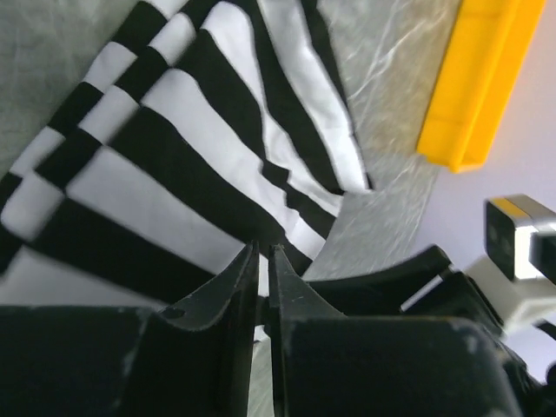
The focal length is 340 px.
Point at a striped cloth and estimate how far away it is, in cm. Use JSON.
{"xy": [230, 73], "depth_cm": 14.8}
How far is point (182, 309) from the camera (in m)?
0.077
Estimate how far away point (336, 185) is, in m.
0.237
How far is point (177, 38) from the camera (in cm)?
13.6
